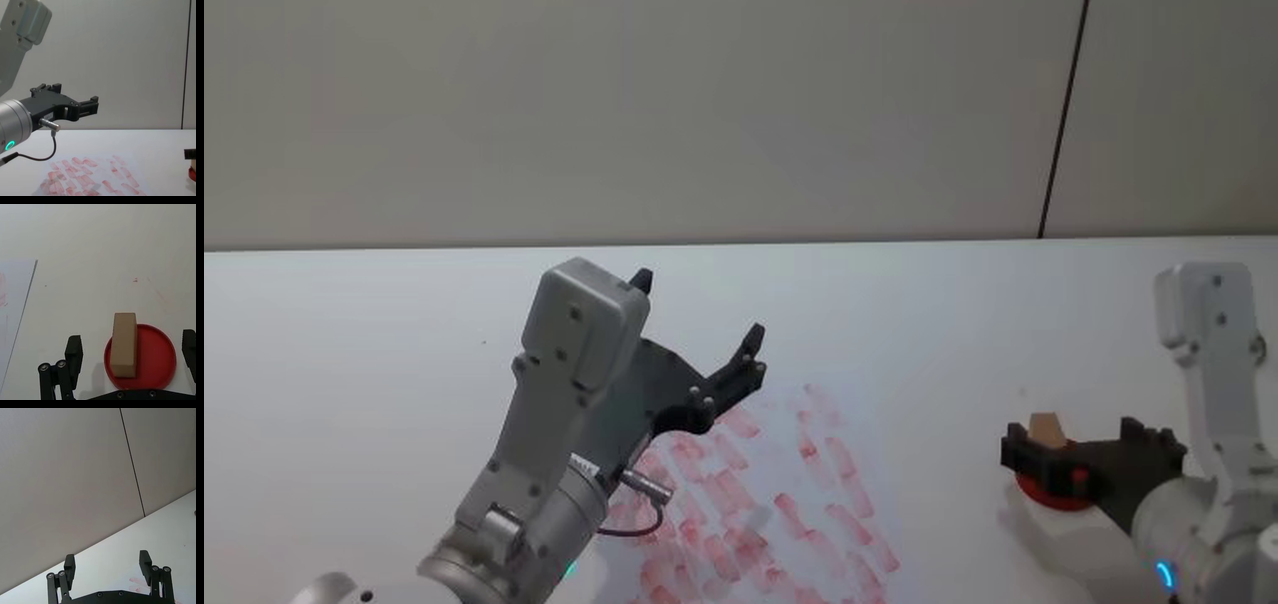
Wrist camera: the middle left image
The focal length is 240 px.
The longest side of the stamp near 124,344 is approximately 5.3 centimeters.
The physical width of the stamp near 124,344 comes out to 2.0 centimeters.
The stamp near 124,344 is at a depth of 18.7 centimeters.
